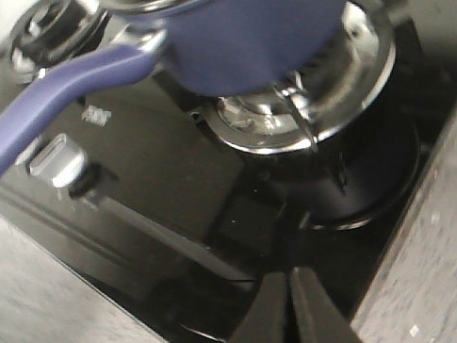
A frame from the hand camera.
Q: Say the move that gets the fingers lined up with the purple handle. Answer in cm.
A: left by 9.7 centimetres / up by 3.9 centimetres
Q: what's the forward distance to the purple handle from the fingertips along the approach axis
Answer in cm.
A: approximately 16.7 centimetres
